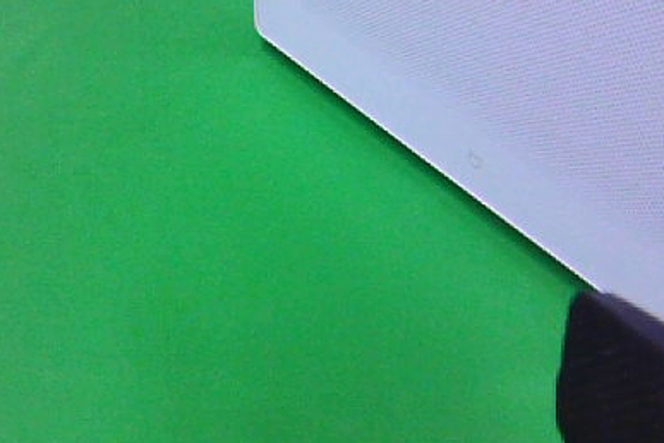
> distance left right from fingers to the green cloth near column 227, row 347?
Looks like 0.1 centimetres left.
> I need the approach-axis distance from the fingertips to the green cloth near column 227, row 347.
Looks like 25.0 centimetres.
